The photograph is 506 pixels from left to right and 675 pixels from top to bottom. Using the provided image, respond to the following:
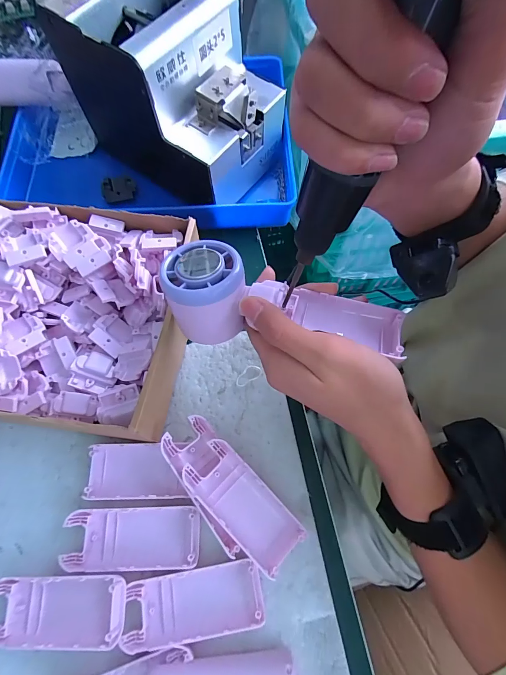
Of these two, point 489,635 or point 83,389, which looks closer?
point 489,635

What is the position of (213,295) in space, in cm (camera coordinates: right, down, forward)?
(-2.4, -2.6, 20.7)

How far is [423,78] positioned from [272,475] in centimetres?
27.5

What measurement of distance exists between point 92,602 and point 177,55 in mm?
438

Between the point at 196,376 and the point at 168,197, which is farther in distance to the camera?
the point at 168,197

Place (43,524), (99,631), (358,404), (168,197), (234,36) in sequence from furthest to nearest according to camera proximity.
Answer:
(168,197), (234,36), (43,524), (99,631), (358,404)

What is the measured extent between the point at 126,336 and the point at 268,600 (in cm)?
24.8

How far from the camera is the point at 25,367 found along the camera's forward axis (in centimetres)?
29.8

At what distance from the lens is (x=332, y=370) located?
0.618 ft

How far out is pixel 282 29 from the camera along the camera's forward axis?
1.608 ft

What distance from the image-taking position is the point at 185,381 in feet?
1.03

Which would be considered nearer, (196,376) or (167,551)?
(167,551)

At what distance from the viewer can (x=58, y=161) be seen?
0.41 metres

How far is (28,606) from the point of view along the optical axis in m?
0.25

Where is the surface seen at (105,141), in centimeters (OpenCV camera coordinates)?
(-17.8, -23.6, 40.0)

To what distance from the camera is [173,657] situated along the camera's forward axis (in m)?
0.23

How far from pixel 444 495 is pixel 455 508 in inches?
0.42

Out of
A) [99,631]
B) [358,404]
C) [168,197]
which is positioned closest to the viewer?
[358,404]

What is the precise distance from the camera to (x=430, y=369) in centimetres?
31.4

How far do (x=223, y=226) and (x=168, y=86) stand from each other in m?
0.13

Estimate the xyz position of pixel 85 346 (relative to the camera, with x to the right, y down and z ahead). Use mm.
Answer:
(-154, 8, 305)

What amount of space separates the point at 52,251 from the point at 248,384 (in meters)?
0.21

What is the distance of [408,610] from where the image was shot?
0.43 meters
